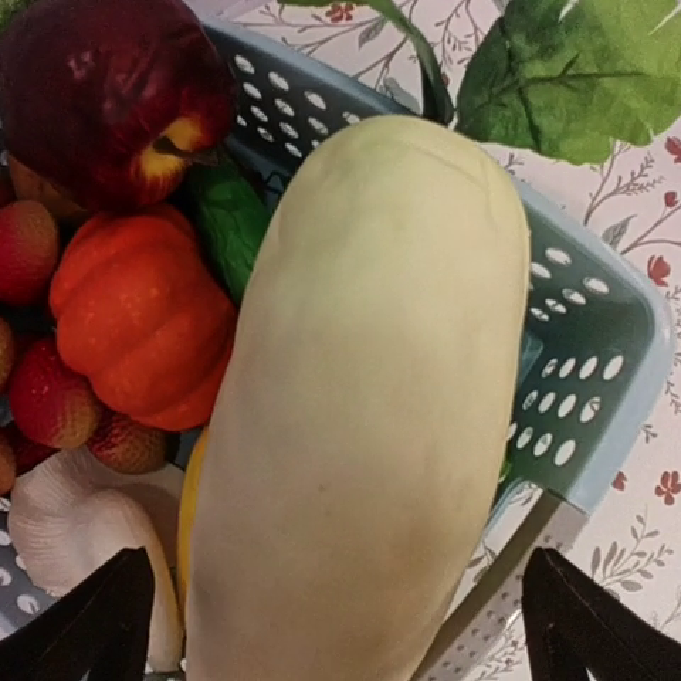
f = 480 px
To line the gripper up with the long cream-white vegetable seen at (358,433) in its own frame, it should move 0.4 cm right and 3.4 cm up.
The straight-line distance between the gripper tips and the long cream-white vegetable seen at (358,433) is 3.5 cm.
